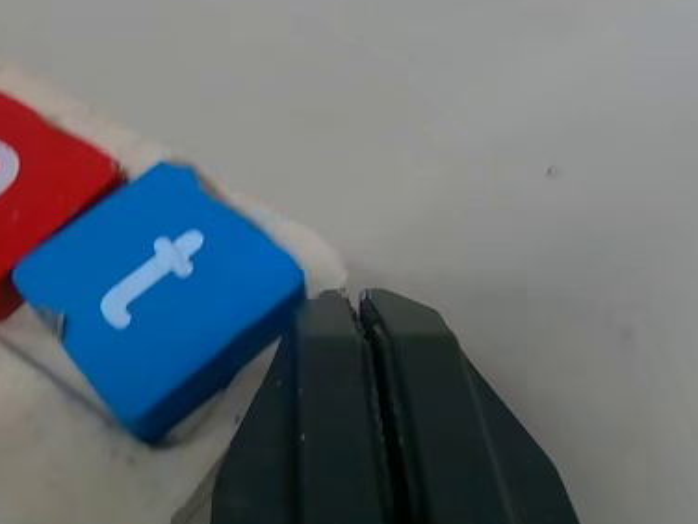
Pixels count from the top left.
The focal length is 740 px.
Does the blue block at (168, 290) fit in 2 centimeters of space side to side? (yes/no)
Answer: No
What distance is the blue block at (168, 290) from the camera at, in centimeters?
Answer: 9.9 centimeters
